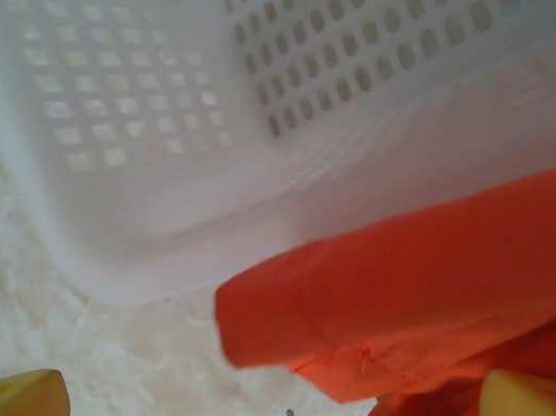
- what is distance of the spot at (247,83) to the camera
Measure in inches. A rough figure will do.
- approximately 8 inches
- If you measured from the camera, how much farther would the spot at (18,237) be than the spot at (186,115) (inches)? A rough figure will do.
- approximately 6 inches
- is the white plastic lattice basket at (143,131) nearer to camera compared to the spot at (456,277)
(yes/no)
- no
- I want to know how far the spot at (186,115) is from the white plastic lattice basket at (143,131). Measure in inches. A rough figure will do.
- approximately 1 inch
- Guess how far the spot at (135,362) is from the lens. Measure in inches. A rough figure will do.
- approximately 12 inches
